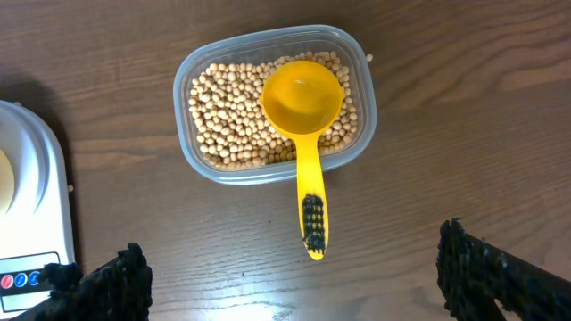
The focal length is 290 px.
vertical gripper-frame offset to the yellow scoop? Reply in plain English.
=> Estimate: 1.9 cm up.
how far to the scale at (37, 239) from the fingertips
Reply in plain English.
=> Close to 31.2 cm.
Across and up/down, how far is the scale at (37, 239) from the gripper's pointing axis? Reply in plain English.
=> Move 24.5 cm to the left and 12.0 cm down.
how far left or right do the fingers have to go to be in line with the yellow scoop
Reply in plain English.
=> That's 1.6 cm to the right.
